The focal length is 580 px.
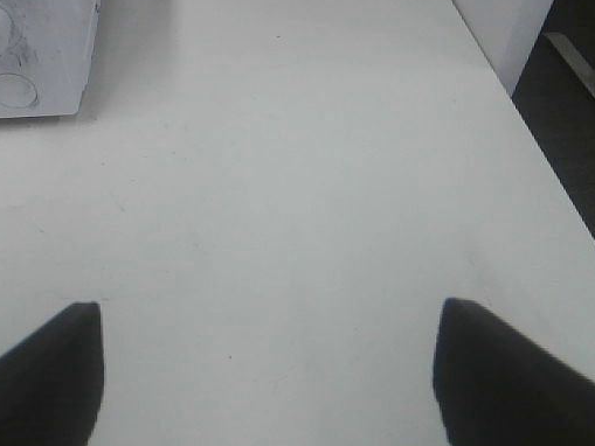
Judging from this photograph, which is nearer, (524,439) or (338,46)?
(524,439)

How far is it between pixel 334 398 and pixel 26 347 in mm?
297

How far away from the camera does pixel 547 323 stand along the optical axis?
41.6 cm

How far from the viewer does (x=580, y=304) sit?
429 mm

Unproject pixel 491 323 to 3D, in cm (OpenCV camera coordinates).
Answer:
(3.4, 1.8, 10.7)

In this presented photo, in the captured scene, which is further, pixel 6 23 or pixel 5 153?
pixel 5 153

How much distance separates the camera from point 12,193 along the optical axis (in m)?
0.456

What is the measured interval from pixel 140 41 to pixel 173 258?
0.919 feet

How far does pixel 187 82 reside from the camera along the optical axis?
21.83 inches

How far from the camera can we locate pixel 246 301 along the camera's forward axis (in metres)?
0.408

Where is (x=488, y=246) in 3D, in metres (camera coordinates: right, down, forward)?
(0.144, 0.018, 0.454)

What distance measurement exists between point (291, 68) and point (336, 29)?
86 mm

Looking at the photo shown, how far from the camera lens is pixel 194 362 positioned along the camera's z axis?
0.379 meters

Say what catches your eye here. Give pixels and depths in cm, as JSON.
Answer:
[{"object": "round button", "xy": [11, 90], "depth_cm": 46.2}]

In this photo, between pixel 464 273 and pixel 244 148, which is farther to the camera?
pixel 244 148

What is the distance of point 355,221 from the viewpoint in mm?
460

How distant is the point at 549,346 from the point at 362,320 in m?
0.124

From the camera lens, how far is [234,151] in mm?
500
